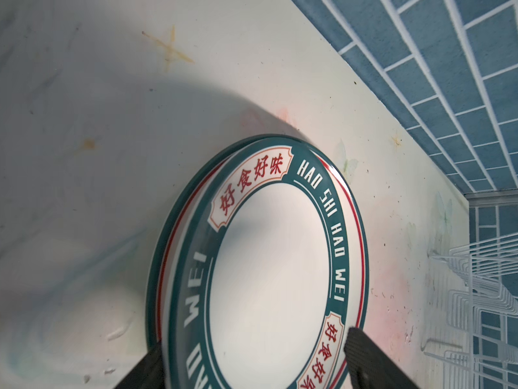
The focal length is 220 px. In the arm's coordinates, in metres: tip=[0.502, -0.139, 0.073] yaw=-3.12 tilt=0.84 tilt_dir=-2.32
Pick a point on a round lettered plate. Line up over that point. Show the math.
Round lettered plate: pixel (258, 282)
Where the gripper would land: (209, 309)
Gap right in the picture ≈ 0.039 m
Gap up in the picture ≈ 0.009 m
Picture right, in the arm's axes = (cos(yaw), sin(yaw)) = (cos(-3.12), sin(-3.12)) = (-1.000, -0.022)
Picture up, in the arm's axes = (-sin(yaw), cos(yaw)) = (0.022, -1.000)
Move = gap right × picture right + gap up × picture up = 0.039 × (-1.000, -0.022) + 0.009 × (0.022, -1.000) = (-0.039, -0.010) m
New position = tip + move = (0.502, -0.139) + (-0.039, -0.010) = (0.463, -0.149) m
Length of the move = √((-0.039)² + (-0.010)²) = 0.040 m
Lined up before the move (within 0.02 m)? 0.040 ≥ 0.02, so no
